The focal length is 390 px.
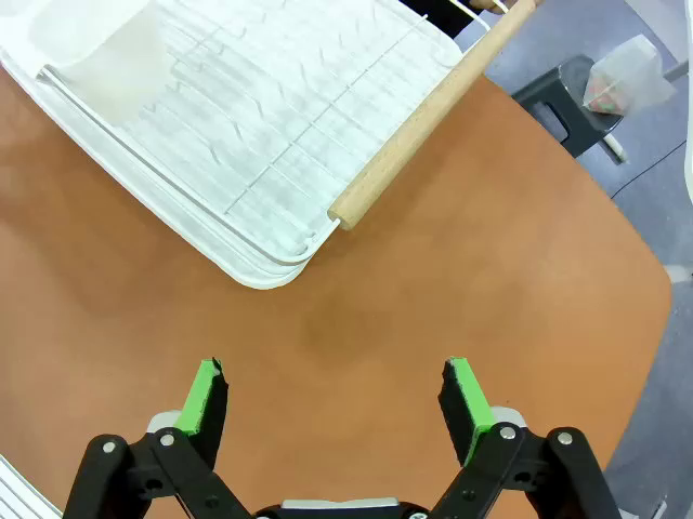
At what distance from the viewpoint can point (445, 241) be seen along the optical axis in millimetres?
322

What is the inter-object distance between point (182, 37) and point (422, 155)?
0.258 m

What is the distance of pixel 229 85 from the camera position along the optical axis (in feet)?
1.021

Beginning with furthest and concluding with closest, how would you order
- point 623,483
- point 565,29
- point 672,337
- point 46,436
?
point 565,29 → point 672,337 → point 623,483 → point 46,436

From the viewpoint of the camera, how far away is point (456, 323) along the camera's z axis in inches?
12.34

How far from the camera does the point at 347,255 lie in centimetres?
30.7

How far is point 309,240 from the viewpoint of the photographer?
293mm

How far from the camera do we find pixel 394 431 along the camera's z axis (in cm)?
29.6

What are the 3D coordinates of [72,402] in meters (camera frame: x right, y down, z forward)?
(-0.228, 0.113, 0.255)

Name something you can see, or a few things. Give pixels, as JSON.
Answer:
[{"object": "clear bag", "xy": [628, 76]}, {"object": "matching wooden bar", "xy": [433, 120]}]

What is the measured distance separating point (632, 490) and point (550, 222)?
4.600 ft

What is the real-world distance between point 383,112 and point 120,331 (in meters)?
0.289

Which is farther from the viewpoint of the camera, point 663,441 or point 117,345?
point 663,441

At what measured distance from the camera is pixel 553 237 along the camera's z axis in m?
0.340

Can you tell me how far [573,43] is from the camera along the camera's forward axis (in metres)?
1.242

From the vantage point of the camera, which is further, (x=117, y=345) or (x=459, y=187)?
(x=459, y=187)

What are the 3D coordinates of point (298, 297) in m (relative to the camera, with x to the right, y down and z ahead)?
(-0.037, 0.023, 0.297)

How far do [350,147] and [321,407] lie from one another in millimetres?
213
